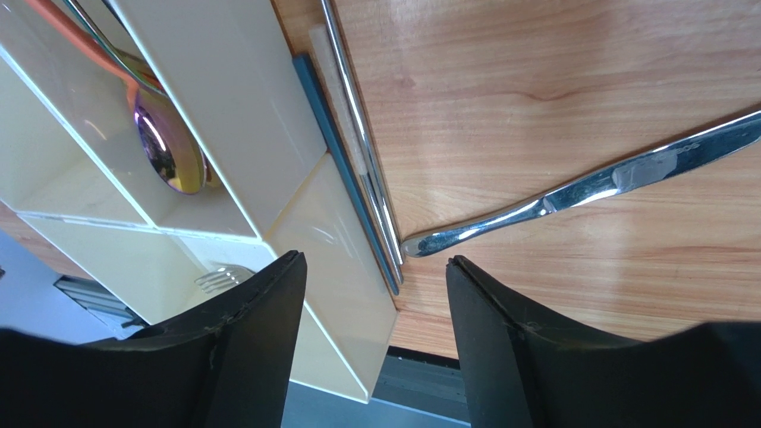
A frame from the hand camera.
Q1. How far forward until the jaws are level with the silver knife @ 581,186? Tell me briefly.
A1. About 4.1 cm along the axis.

Q2. For alignment with the silver knife @ 581,186, would you move the gripper left or right? Answer in a sentence.
A2. Pretty sure it's right.

